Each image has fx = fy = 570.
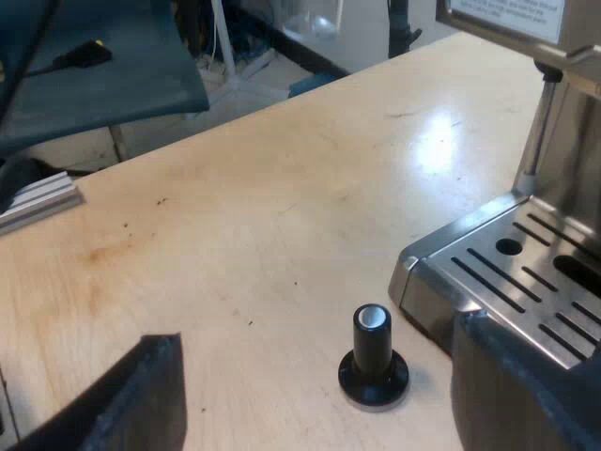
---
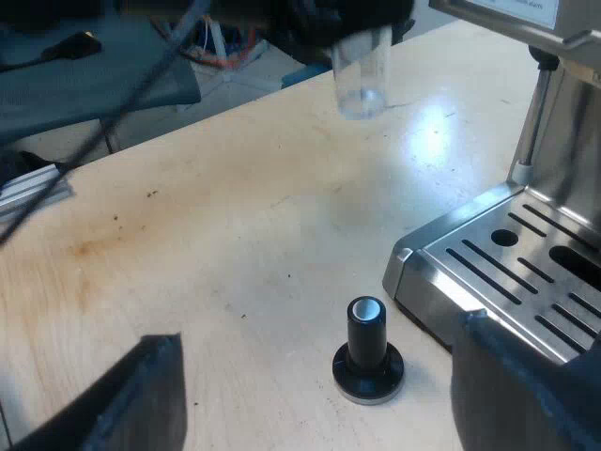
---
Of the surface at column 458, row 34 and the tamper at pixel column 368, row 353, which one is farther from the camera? surface at column 458, row 34
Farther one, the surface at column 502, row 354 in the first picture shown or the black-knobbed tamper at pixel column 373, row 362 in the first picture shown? black-knobbed tamper at pixel column 373, row 362 in the first picture shown
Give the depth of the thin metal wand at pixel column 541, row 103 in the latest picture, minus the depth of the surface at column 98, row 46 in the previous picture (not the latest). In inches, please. -41.7
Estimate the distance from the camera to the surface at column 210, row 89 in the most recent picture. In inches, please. 89.8
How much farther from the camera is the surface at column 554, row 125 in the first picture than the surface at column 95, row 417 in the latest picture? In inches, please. 12.8
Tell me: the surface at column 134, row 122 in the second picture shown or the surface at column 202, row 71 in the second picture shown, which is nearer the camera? surface at column 134, row 122 in the second picture shown
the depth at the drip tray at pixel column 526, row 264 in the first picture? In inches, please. 16.1
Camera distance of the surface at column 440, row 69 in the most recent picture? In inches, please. 29.1
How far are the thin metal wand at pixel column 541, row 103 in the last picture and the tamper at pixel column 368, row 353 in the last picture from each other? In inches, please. 8.1
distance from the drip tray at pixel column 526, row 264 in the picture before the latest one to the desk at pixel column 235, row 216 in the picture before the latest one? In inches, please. 11.1
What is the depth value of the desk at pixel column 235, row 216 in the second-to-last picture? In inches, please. 22.5
